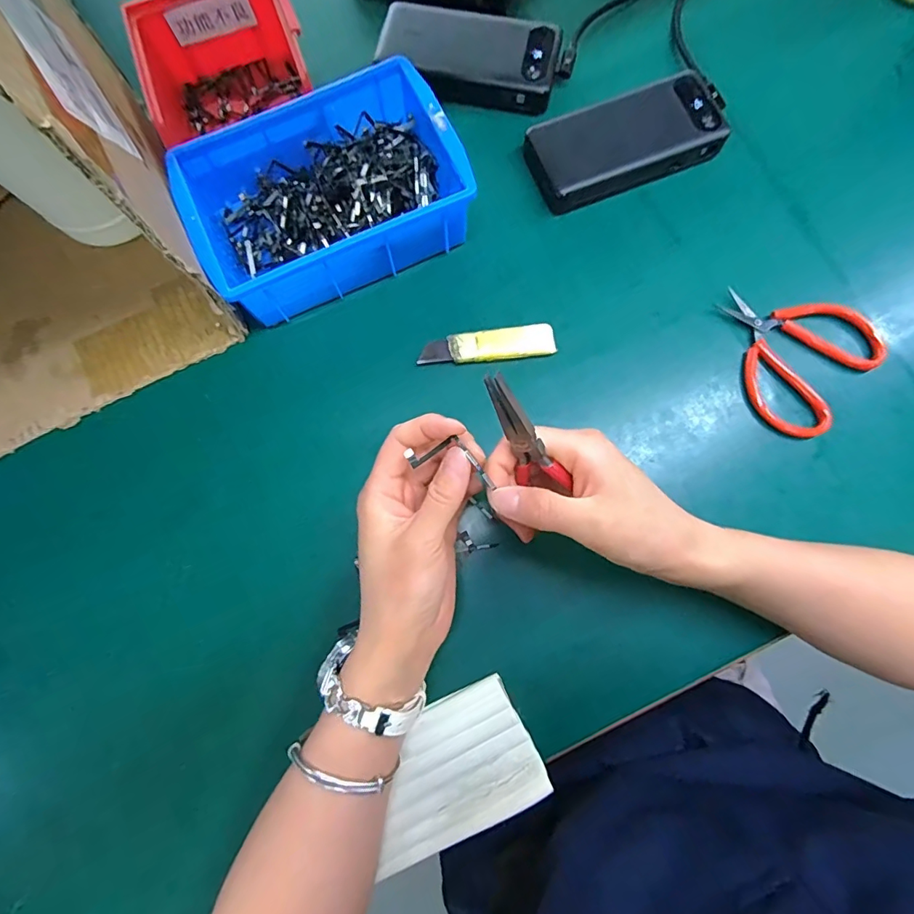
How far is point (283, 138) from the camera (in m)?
0.346
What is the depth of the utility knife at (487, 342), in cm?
37.9
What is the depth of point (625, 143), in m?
0.385
